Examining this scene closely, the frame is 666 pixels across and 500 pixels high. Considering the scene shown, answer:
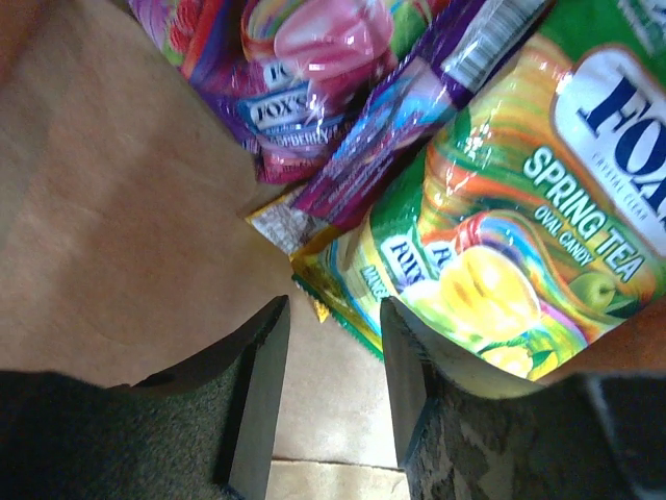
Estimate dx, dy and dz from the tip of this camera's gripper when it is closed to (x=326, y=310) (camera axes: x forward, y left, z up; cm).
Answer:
(4.2, 0.4, -0.8)

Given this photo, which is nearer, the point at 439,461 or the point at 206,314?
the point at 439,461

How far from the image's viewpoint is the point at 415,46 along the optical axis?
14.7 cm

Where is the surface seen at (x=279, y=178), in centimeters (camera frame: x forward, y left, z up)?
(18.3, 2.6, 3.4)

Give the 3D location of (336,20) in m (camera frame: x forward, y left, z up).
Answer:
(0.151, 0.000, 0.088)

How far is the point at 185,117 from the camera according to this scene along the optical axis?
0.181m

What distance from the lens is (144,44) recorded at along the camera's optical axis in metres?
0.181

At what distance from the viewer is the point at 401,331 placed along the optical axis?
0.350 ft

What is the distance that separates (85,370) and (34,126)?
0.332 ft

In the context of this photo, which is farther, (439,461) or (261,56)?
(261,56)

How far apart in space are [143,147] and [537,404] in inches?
7.10

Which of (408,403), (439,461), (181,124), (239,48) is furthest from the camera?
(181,124)

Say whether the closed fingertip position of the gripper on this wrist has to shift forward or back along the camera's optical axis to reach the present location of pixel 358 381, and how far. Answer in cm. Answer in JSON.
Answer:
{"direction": "forward", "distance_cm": 4.8}

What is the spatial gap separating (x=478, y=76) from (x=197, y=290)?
0.452ft

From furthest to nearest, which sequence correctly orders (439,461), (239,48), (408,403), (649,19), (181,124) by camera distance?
(181,124), (239,48), (649,19), (408,403), (439,461)

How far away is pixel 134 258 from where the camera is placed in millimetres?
171

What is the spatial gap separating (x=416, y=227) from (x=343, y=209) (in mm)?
33

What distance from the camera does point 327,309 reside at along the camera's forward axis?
19.2 centimetres

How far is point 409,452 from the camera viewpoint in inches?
3.50

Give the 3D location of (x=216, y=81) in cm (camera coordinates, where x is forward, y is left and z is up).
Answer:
(16.6, 4.9, 7.1)

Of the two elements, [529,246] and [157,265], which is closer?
[529,246]

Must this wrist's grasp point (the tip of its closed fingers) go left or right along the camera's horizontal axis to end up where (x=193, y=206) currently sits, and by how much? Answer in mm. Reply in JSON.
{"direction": "left", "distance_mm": 62}

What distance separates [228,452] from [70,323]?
0.129 m

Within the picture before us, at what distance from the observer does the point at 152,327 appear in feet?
0.562

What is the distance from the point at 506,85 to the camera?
12.7cm

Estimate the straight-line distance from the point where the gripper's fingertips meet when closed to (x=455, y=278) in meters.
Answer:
0.047

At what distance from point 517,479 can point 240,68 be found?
16.5cm
